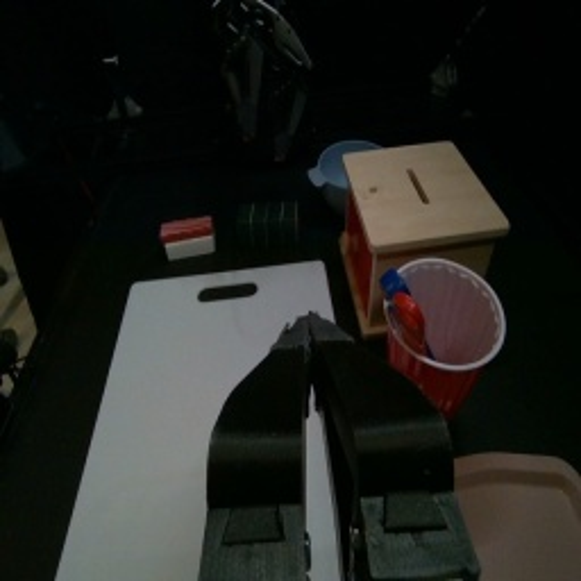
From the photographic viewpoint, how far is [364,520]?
72 mm

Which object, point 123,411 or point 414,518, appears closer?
point 414,518

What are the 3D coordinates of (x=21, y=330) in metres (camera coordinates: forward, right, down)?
(1.588, -1.223, 0.139)

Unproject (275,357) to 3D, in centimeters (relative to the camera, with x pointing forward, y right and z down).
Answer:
(10.5, -0.5, 1.5)

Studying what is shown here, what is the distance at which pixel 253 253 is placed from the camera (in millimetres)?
551

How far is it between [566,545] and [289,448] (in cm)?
34.3

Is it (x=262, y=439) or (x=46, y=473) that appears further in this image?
(x=46, y=473)

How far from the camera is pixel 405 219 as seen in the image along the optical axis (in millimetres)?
376

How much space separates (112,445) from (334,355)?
35.6 centimetres

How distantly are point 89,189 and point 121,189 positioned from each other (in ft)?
0.352

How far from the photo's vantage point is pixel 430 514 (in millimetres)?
70

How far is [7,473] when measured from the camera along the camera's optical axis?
365 millimetres

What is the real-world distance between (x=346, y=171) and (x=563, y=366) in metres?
0.300

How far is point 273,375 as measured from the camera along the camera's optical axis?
0.313 ft

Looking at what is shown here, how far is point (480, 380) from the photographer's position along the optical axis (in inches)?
15.43

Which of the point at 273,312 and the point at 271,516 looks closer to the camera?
the point at 271,516

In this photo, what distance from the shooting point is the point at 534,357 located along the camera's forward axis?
40.4cm

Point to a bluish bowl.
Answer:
[343,166]
